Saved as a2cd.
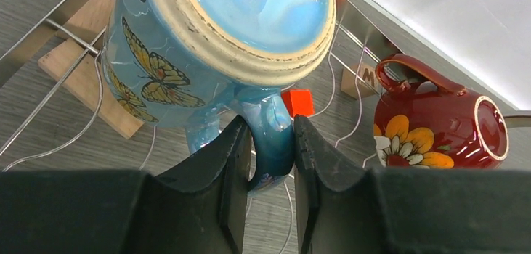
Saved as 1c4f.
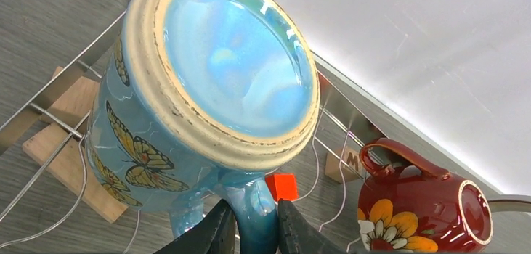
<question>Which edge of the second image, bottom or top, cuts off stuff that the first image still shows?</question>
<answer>bottom</answer>
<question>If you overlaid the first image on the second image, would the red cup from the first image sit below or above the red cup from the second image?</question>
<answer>above</answer>
